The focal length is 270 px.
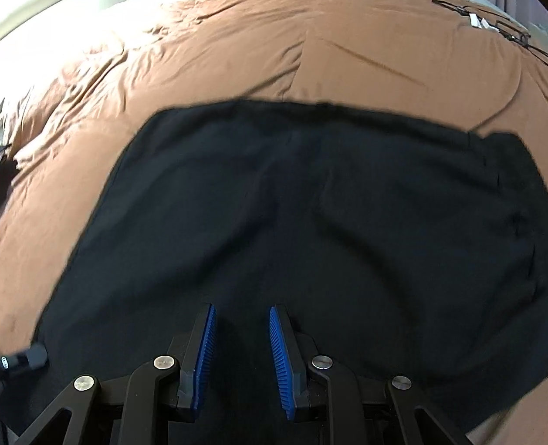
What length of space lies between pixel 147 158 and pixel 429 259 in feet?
0.750

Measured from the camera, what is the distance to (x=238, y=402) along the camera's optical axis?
10.5cm

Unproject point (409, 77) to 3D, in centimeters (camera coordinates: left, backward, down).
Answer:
(-16.0, -25.9, -17.0)

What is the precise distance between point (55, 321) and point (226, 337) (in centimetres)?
14.9

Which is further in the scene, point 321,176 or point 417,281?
point 321,176

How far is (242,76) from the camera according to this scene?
1.031 feet

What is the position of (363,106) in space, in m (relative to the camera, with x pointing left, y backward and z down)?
(-0.088, -0.239, -0.112)

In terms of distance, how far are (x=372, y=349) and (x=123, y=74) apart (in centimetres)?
62.0

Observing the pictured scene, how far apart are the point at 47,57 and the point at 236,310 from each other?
0.916 m

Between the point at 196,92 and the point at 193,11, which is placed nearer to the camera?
the point at 196,92

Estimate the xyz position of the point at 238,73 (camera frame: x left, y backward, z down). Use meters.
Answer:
(0.042, -0.322, -0.196)

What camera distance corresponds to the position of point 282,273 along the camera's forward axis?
0.140 m

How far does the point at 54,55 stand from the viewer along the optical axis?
1.637 feet

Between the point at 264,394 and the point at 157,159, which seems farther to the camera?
the point at 157,159

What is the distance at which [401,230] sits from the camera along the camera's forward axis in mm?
140

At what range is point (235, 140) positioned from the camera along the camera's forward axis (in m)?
0.207

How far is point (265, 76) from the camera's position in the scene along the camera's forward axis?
11.90 inches

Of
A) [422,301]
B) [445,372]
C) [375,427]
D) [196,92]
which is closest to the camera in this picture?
[375,427]

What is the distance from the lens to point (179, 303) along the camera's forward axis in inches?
5.63

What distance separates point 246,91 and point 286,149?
0.142m

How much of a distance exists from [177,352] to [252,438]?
0.060 meters

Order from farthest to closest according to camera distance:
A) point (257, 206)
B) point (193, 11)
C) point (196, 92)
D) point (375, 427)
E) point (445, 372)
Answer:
point (193, 11) → point (196, 92) → point (257, 206) → point (445, 372) → point (375, 427)

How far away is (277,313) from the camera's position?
0.350 ft
